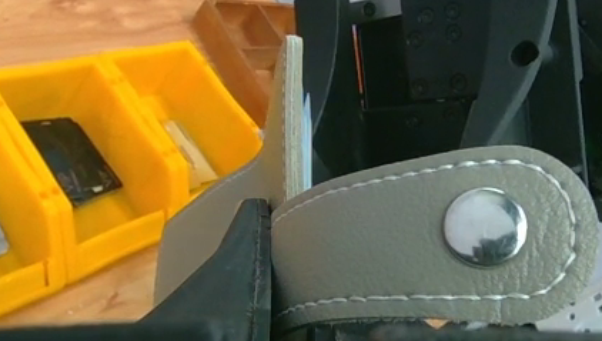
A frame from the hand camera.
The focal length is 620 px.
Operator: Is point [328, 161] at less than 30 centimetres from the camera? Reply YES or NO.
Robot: YES
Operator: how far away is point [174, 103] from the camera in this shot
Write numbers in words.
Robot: sixty-nine centimetres
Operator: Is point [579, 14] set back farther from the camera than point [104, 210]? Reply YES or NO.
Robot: NO
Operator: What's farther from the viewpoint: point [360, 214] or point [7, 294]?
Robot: point [7, 294]
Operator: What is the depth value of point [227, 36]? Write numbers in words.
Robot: seventy-seven centimetres
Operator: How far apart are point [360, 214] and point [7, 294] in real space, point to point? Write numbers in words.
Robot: forty-three centimetres
